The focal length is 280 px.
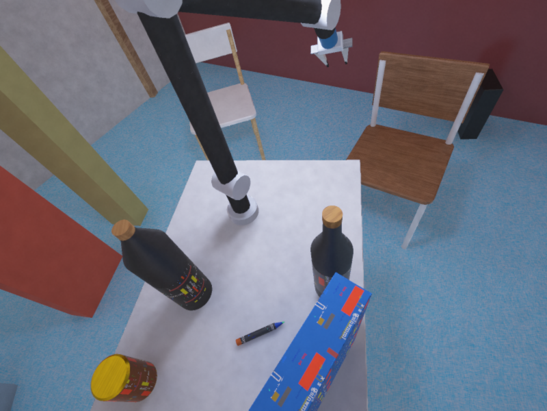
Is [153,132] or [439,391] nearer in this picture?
[439,391]

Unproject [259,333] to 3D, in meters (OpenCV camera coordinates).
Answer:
(-0.030, 0.275, 0.601)

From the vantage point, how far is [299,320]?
0.615 m

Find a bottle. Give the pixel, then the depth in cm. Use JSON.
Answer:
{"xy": [331, 250], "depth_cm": 45.8}

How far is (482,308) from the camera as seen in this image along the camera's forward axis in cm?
134.2

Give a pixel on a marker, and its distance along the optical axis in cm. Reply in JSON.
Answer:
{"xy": [258, 333], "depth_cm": 60.1}

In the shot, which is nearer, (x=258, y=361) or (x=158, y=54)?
(x=158, y=54)

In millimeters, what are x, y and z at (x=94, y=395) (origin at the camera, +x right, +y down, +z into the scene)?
(-319, 337, 494)

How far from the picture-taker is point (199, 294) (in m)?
0.631

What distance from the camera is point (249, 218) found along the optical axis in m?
0.767

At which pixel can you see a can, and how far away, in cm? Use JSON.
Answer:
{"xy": [123, 379], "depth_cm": 50.0}

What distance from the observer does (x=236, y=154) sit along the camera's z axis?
226.4cm

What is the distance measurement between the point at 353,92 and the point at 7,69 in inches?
90.72

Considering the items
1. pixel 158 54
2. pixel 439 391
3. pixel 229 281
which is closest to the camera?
pixel 158 54

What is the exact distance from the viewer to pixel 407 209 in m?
1.721

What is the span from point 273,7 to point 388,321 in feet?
4.567

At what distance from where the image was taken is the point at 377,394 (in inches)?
47.85

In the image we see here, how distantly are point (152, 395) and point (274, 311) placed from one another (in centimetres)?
30.0

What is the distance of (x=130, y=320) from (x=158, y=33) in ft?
2.044

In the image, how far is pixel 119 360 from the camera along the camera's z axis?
520 millimetres
